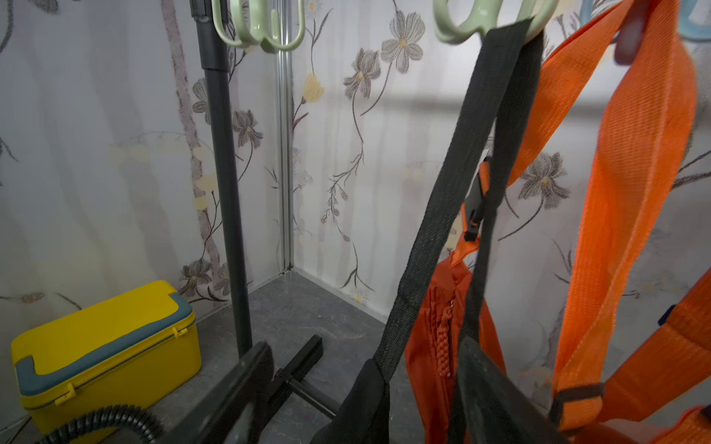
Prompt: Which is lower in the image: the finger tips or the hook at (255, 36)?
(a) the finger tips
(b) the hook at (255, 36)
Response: (a) the finger tips

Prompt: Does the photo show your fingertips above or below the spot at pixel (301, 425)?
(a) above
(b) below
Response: (a) above

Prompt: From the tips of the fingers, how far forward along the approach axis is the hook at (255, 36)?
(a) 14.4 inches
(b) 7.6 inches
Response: (b) 7.6 inches

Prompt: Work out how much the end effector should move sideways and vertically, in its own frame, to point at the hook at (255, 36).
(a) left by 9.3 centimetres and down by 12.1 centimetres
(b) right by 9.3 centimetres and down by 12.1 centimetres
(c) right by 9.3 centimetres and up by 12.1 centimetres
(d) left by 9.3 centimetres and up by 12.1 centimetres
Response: (d) left by 9.3 centimetres and up by 12.1 centimetres

